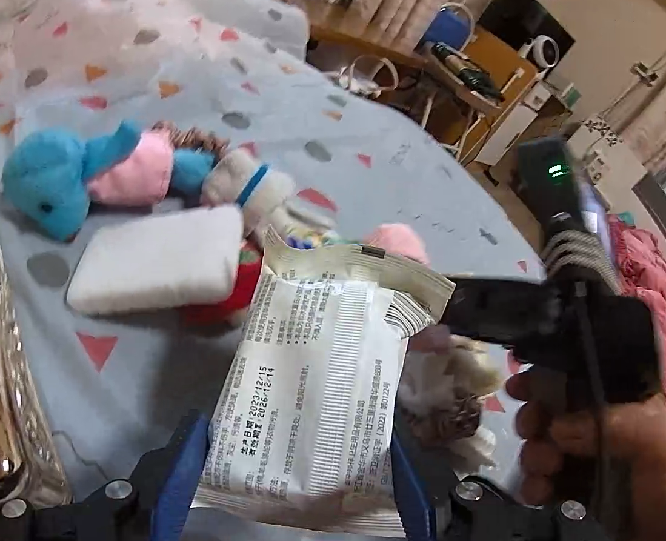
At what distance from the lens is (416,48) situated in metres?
1.444

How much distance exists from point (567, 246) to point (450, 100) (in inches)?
75.41

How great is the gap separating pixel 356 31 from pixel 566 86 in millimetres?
2004

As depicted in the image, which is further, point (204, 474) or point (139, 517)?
point (204, 474)

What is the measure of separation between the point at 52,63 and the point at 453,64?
4.858 ft

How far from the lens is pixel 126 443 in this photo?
15.6cm

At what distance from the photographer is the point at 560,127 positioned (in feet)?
7.273

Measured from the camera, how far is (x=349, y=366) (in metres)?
0.120

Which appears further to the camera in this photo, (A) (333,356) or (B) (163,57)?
(B) (163,57)

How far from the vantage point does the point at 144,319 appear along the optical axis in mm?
204

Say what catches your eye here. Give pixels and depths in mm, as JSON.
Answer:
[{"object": "cluttered wooden desk", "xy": [474, 53], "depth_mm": 1669}]

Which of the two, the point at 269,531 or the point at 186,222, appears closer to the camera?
the point at 269,531

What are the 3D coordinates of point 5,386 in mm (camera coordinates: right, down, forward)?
(-100, 33, 77)

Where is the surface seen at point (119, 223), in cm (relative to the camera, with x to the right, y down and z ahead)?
(-15.2, -3.8, 23.6)

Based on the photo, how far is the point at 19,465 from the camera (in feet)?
0.219

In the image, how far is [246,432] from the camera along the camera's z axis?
0.108 meters

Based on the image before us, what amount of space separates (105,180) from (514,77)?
204.5cm

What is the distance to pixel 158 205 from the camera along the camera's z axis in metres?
0.261
